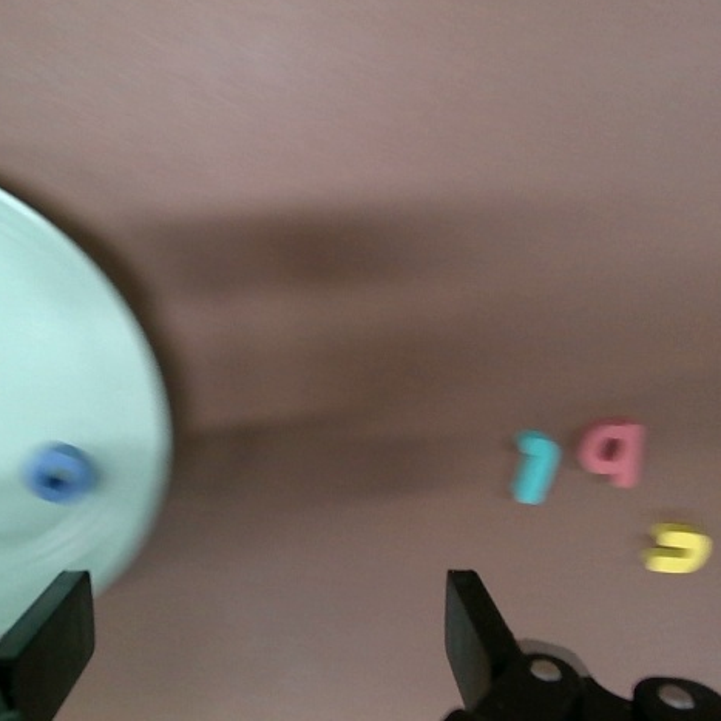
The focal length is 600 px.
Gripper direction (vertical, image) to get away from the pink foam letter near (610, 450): down.
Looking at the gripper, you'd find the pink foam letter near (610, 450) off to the right in this shot.
